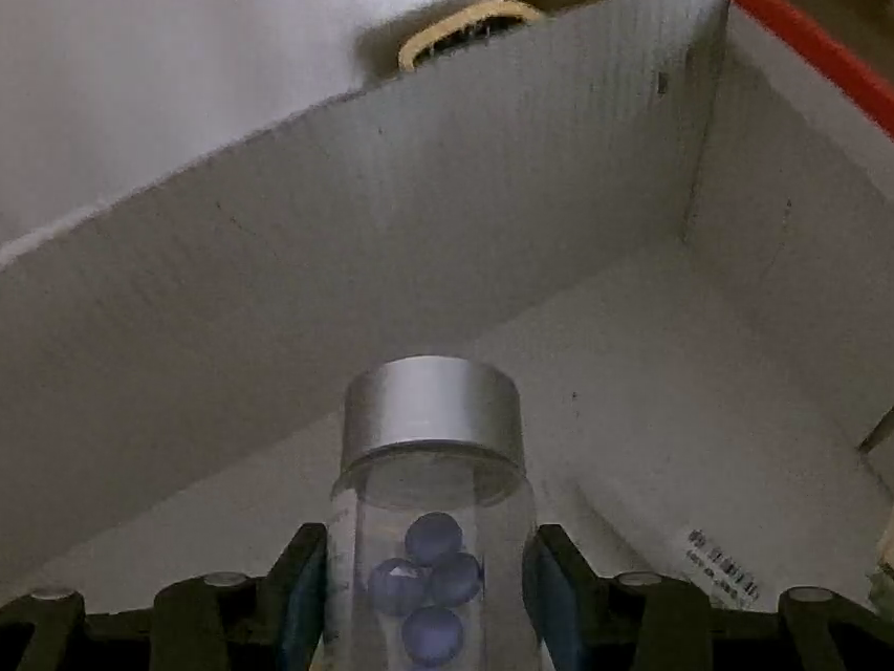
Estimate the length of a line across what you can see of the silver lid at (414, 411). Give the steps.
Physical size: about 3.3 cm
Endpoints: (344, 413), (519, 410)
Size in the image = sqrt((519 - 344)^2 + (413 - 410)^2) = 175 px
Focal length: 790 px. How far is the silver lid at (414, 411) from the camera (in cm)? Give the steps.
Distance = focal length * physical size / size in the image = 790 * 3.3 / 175 = 14.9 cm
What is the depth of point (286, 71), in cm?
107.7
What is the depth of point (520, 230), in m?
0.221
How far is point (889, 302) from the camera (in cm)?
17.9
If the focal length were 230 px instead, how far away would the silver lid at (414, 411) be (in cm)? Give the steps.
Distance = focal length * physical size / size in the image = 230 * 3.3 / 175 = 4.3 cm
